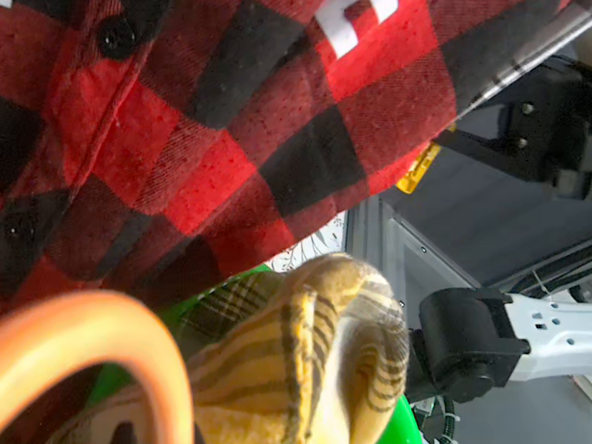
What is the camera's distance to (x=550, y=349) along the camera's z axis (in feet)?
1.736

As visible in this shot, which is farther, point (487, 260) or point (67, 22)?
point (487, 260)

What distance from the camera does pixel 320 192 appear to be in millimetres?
216

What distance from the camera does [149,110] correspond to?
14.7 cm

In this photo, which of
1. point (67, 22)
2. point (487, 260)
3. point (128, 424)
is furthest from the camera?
point (487, 260)

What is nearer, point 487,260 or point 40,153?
point 40,153

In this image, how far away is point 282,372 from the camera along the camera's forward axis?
121 mm

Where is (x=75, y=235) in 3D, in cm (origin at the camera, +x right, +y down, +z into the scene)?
(-8.3, 0.6, 16.8)

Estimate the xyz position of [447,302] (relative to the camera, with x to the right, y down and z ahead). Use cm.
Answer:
(13.9, 7.1, 55.4)

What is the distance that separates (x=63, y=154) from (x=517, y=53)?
0.164 metres

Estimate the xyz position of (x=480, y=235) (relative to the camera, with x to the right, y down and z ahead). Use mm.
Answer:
(272, 14, 886)

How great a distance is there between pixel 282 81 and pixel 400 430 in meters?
0.345

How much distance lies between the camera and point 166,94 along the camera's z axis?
0.145 metres

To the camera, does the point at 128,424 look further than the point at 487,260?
No

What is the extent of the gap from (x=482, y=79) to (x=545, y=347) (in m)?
0.392

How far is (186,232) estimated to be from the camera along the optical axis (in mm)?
197

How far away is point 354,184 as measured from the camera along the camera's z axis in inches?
8.52

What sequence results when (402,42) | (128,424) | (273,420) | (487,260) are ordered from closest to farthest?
1. (128,424)
2. (273,420)
3. (402,42)
4. (487,260)

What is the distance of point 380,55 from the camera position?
0.180 meters

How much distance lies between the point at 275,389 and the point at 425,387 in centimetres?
47.6

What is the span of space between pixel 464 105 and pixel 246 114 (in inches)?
3.31

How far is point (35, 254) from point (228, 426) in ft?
0.365

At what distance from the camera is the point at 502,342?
527mm
